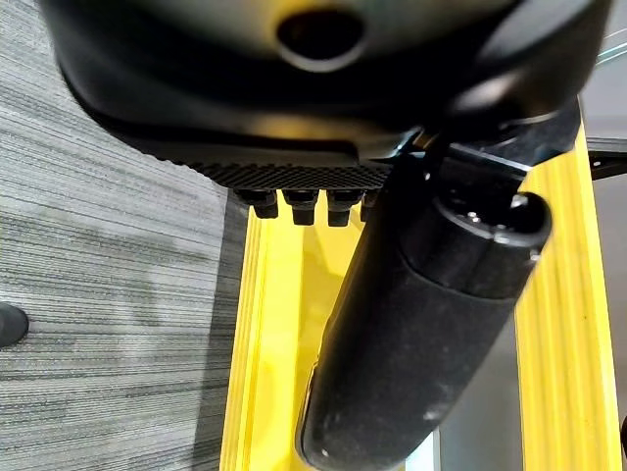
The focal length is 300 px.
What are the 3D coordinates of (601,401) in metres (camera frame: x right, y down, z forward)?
(0.188, 0.105, 0.202)

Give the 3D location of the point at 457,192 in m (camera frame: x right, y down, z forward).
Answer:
(0.028, -0.012, 0.064)

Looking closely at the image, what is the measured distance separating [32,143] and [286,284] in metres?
0.457

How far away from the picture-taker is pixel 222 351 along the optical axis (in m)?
0.648

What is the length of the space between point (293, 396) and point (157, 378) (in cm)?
26.0

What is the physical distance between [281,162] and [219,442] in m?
0.739

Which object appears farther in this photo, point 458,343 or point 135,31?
point 458,343

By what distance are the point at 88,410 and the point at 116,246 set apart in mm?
269

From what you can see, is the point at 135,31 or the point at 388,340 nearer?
the point at 135,31

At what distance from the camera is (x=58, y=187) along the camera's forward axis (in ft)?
1.569

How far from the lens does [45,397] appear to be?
1.453ft

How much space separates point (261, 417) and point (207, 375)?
0.210 meters

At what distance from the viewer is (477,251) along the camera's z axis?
62 mm

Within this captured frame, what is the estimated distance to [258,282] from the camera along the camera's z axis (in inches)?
19.79

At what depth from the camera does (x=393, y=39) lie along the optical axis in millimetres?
43

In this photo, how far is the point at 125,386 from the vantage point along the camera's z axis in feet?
1.702

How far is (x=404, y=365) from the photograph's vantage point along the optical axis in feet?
0.265

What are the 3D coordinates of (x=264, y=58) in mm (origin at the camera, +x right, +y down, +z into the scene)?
(-10, -29, 46)

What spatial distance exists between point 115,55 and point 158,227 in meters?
0.608

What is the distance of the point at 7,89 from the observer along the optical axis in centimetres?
44.2

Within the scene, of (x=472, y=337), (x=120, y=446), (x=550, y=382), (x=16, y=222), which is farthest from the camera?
(x=120, y=446)

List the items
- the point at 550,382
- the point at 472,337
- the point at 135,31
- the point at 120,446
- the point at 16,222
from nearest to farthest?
1. the point at 135,31
2. the point at 472,337
3. the point at 550,382
4. the point at 16,222
5. the point at 120,446

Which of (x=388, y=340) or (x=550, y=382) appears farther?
(x=550, y=382)
